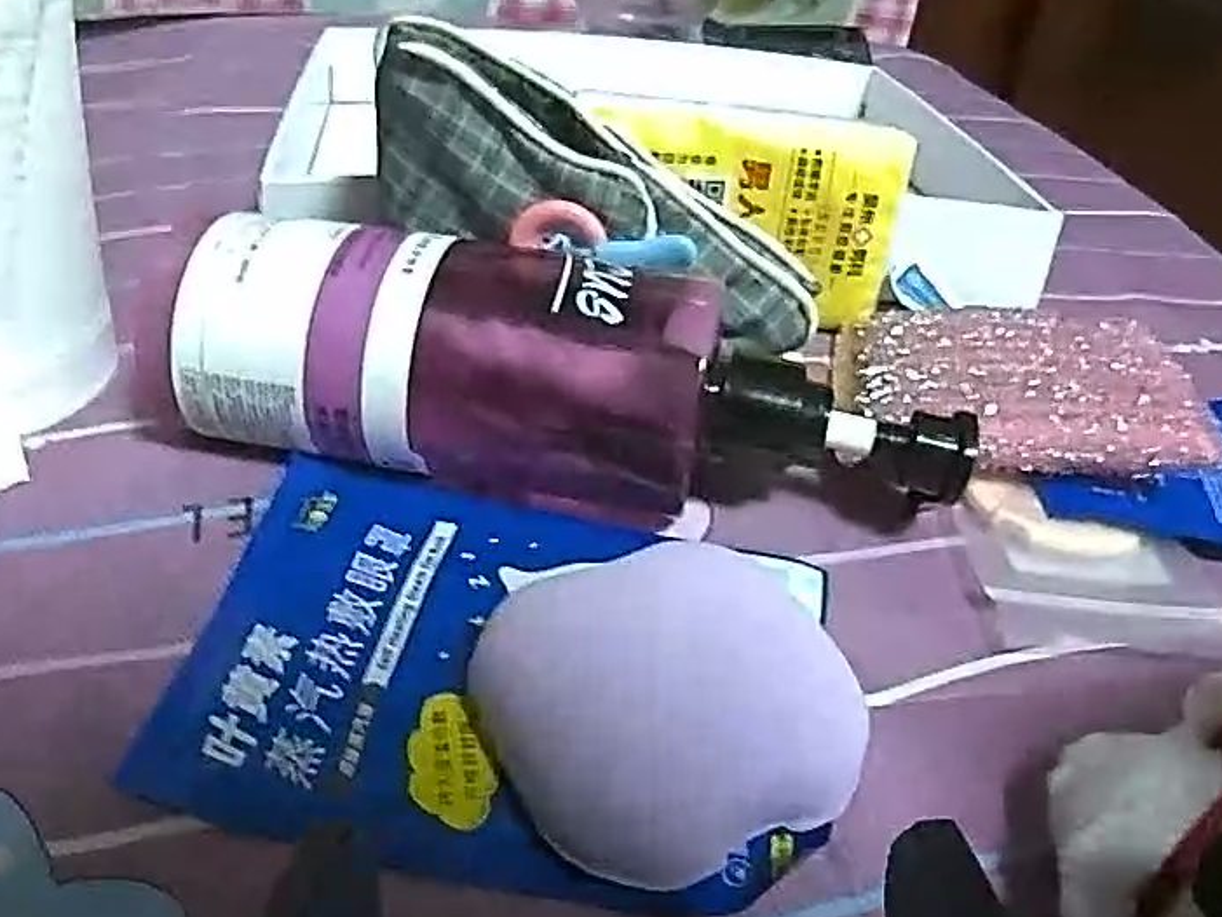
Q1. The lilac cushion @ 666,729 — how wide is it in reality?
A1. 6.5 cm

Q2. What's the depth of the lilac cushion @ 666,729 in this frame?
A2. 17.2 cm

